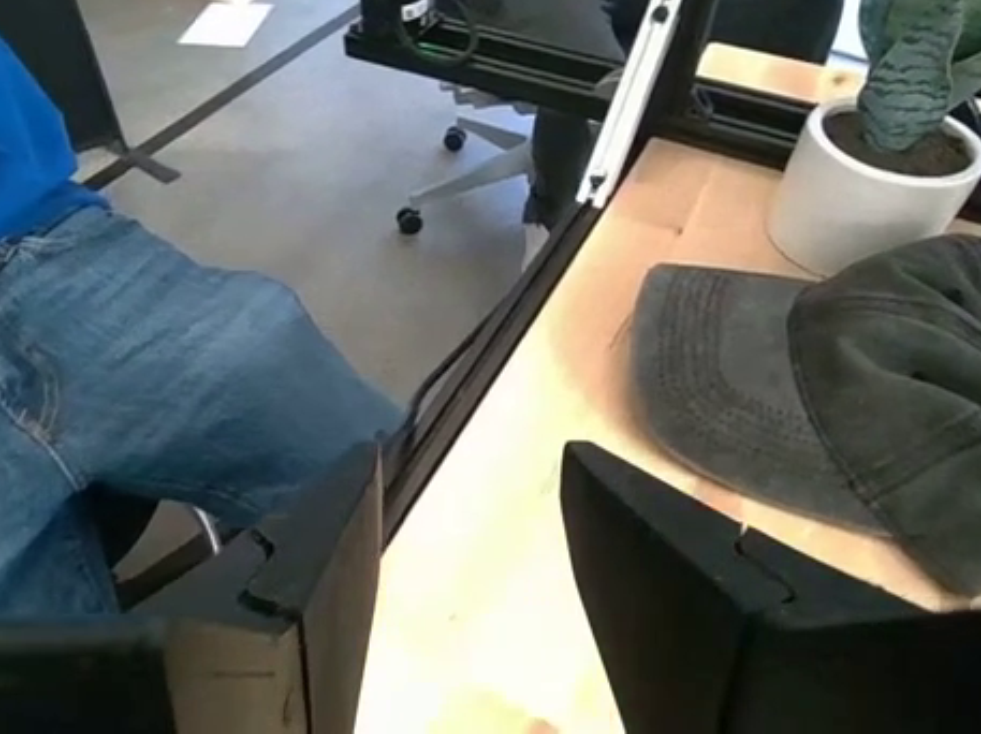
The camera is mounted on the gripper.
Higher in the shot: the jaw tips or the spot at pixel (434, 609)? the jaw tips
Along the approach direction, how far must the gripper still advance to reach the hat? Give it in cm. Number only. 18.7
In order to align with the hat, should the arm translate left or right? right
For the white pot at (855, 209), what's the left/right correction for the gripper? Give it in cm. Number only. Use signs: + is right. +23.7
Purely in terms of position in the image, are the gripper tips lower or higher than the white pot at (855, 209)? lower
